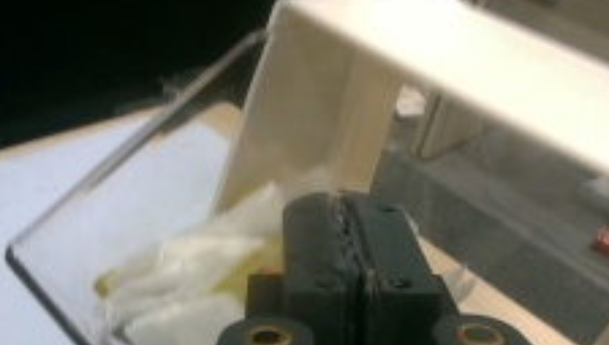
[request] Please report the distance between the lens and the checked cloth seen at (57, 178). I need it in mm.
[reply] no checked cloth visible
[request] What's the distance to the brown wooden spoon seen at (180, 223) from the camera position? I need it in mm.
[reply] not in the image
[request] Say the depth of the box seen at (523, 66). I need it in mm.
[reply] 169 millimeters
